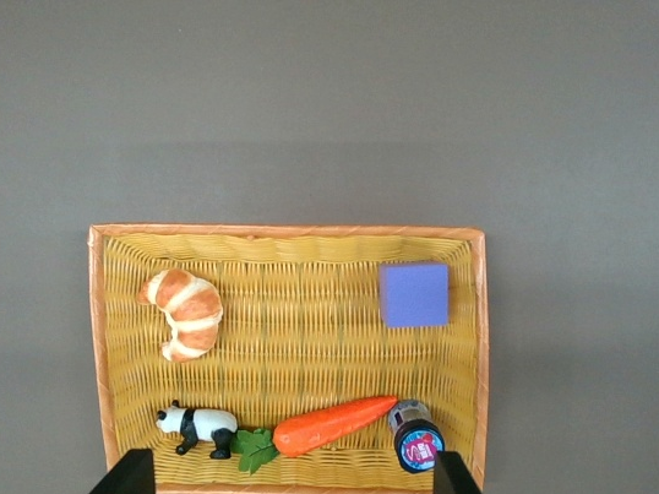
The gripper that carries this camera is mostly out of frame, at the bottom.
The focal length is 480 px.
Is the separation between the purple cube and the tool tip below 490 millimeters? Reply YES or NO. YES.
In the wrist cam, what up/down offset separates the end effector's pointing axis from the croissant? Up: 34 millimeters.
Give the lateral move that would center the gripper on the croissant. Left: 129 millimeters.
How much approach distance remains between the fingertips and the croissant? 326 millimeters.
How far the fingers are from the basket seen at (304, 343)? 374 millimeters.
